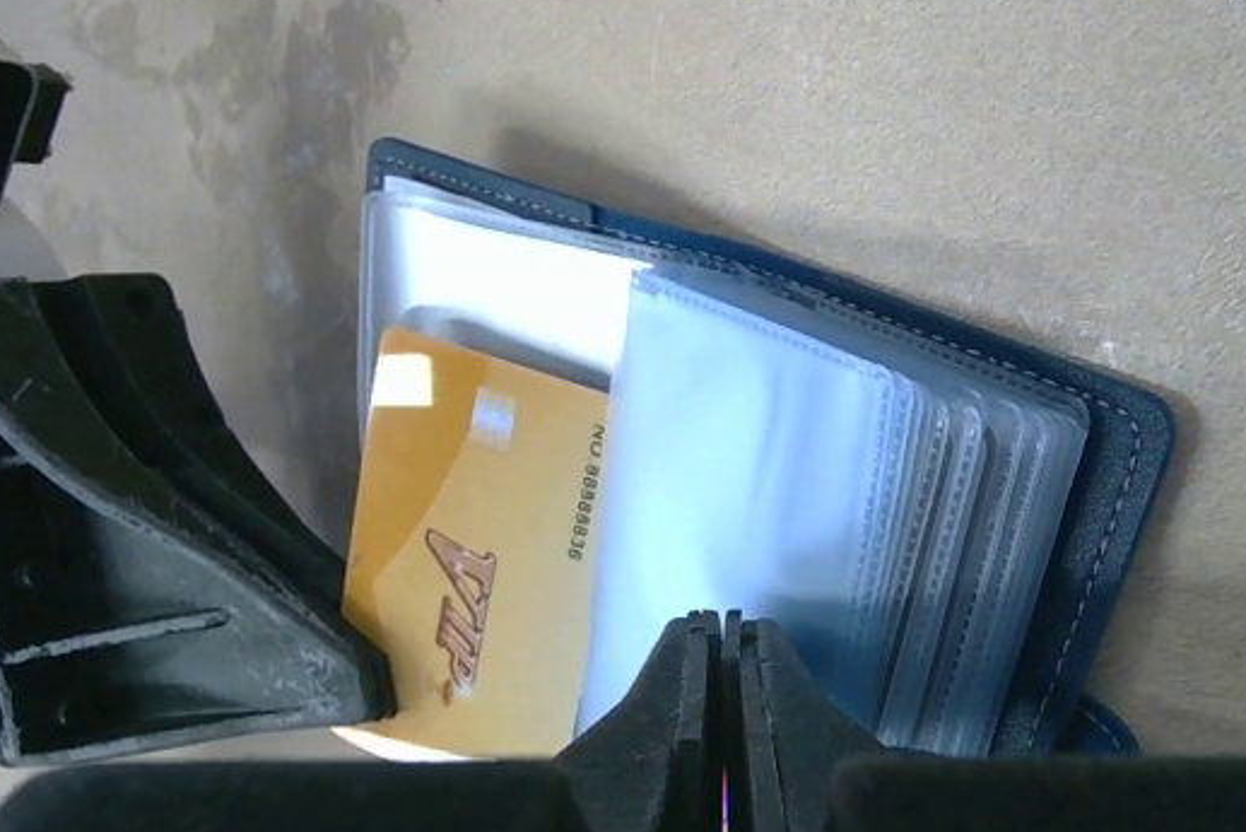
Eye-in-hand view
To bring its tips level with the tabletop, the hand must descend 3.0 centimetres.
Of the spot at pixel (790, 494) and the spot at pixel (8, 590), the spot at pixel (790, 494) is lower.
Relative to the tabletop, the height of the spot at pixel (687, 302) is 2.3 centimetres.
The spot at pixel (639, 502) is 2.2 centimetres above the tabletop.
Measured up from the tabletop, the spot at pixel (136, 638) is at 6.2 centimetres.
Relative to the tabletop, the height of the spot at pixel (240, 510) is 4.3 centimetres.
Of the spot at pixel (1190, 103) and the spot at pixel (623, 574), the spot at pixel (623, 574) is higher.
